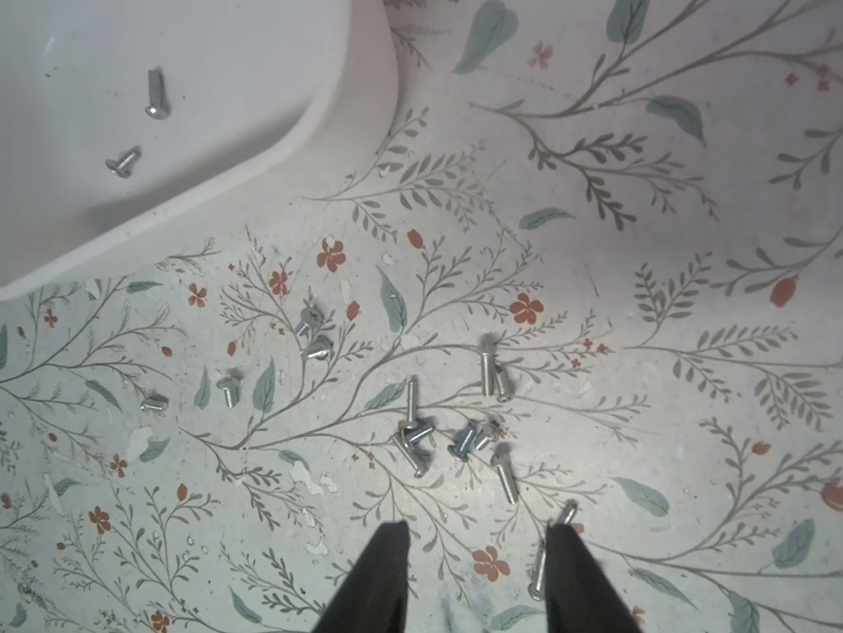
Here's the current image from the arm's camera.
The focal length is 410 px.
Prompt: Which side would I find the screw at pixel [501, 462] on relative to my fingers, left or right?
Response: Going by the photo, right.

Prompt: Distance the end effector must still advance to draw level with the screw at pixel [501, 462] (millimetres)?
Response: Approx. 82 millimeters.

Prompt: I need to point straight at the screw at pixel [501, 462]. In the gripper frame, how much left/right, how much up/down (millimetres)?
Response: The gripper should go 12 millimeters to the right and 56 millimeters down.

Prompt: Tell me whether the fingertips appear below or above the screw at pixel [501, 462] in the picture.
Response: In the picture, the fingertips are below the screw at pixel [501, 462].

